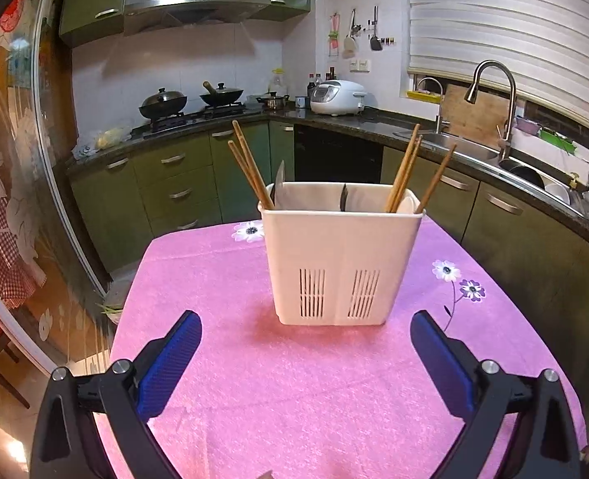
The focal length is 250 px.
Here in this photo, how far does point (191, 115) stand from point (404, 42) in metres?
1.47

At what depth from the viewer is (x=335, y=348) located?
0.27m

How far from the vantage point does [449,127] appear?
1.04 m

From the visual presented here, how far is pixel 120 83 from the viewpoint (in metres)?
1.22

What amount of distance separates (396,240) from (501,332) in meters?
0.24

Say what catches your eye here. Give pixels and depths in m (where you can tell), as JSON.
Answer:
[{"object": "white slotted utensil holder", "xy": [336, 261], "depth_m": 0.228}, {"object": "rice cooker", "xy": [337, 96], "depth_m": 1.203}, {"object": "pink tablecloth", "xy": [308, 385], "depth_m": 0.230}, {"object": "glass sliding door", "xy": [40, 179]}]

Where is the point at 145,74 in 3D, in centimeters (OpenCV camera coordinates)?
(-108.2, -117.6, 129.6)

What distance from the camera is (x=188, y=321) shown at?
0.10m

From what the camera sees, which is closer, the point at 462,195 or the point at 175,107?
the point at 462,195

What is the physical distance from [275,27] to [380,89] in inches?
46.67

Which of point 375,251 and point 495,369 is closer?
point 495,369

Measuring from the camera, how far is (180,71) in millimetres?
1442

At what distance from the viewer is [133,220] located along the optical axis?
1282 millimetres

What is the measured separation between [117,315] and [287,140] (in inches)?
51.33

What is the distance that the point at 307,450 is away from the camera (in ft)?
0.56

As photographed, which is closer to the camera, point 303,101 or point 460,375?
point 460,375

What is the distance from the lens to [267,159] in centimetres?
164.9

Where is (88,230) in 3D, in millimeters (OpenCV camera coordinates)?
(-1193, -59, 1111)
